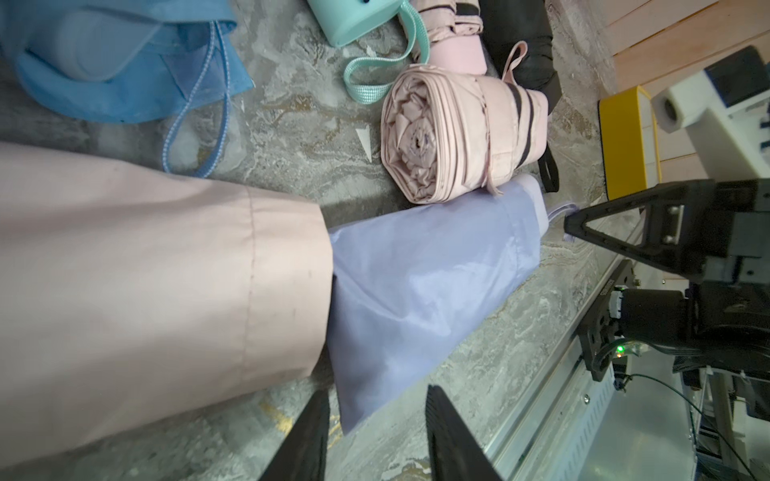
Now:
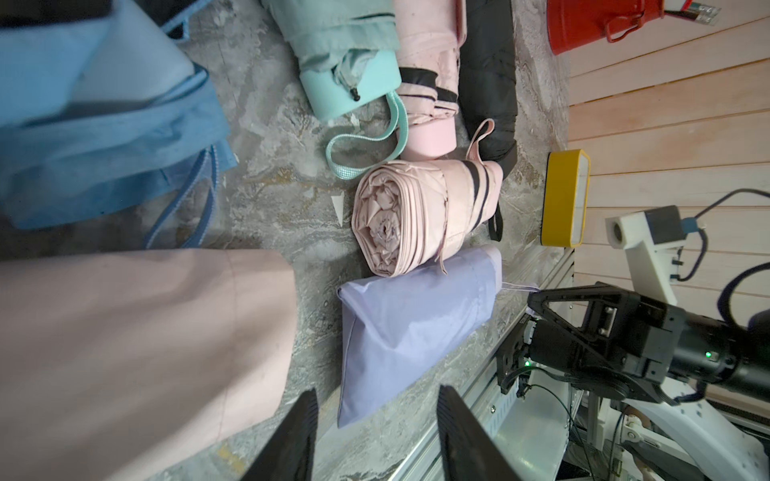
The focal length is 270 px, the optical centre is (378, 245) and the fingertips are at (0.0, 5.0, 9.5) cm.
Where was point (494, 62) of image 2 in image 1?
out of view
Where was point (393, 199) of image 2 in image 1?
[422, 105]
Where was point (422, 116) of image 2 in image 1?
[442, 29]
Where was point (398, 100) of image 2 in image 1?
[413, 10]
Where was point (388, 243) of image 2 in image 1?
[424, 157]
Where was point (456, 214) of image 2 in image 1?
[499, 126]
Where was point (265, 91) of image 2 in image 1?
[275, 19]
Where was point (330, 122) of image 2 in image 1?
[345, 52]
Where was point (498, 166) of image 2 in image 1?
[541, 93]
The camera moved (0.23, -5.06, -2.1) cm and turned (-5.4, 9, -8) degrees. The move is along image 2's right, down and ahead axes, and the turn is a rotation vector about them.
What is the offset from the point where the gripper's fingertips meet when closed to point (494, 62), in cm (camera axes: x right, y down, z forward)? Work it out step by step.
Same point in image 1: out of view, so can't triangulate
Depth ≈ 21.5 cm
Right of the camera ≈ 9.3 cm
Down from the camera ≈ -13.7 cm
From the fingertips = (right, down, depth) - fingertips = (9.3, -13.7, 21.5) - (0.0, 5.0, 9.5) = (9.3, -18.7, 12.0) cm
Between the fingers? no
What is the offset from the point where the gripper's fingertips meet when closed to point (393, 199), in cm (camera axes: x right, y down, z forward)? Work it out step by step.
Same point in image 1: (422, 105)
Lens distortion: small
Corrected for the turn = (422, 105) rotated by (5.4, -9, 8) degrees = (402, 79)
Disparity in y = 79 - 199 = -120 px
Pixels from centre = 79 - 245 = -166 px
Depth = (focal length · move down - pixels from centre · move ahead) / disparity = (270 · (-5.06) - (-166) · (-2.1)) / (-120) = (-1366.2 - 348.6) / (-120) = -1714.8 / (-120) = 14.3 cm
Right of the camera = (x - centre x) · depth / focal length = (393 - 378) · 14.3 / 270 = 0.8 cm
Down from the camera = (y - centre y) · depth / focal length = (199 - 245) · 14.3 / 270 = -2.4 cm
From the fingertips = (right, down, depth) - fingertips = (0.8, -2.4, 14.3) - (0.0, 5.0, 9.5) = (0.8, -7.4, 4.8) cm
Between the fingers? no
